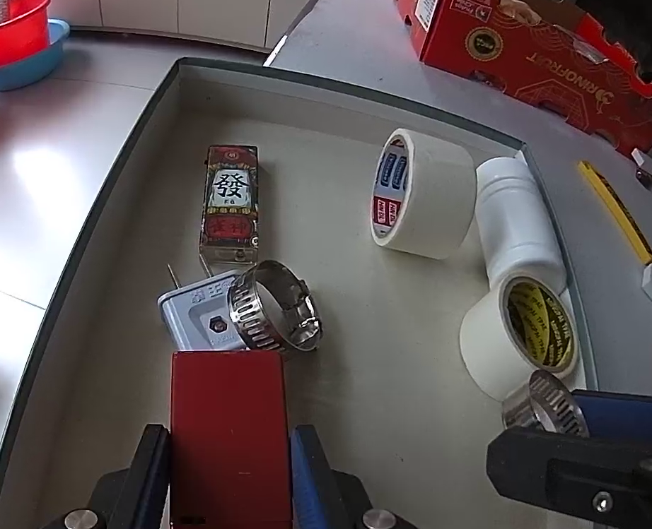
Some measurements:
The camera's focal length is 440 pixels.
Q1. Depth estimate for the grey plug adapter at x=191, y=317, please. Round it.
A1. Around 14 cm.

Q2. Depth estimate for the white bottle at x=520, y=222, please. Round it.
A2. Around 19 cm.

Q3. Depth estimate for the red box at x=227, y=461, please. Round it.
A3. Around 11 cm.

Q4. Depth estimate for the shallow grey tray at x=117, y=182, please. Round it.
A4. Around 16 cm.

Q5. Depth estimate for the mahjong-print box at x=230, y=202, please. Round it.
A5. Around 18 cm.

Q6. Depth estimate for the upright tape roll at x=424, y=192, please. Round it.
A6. Around 16 cm.

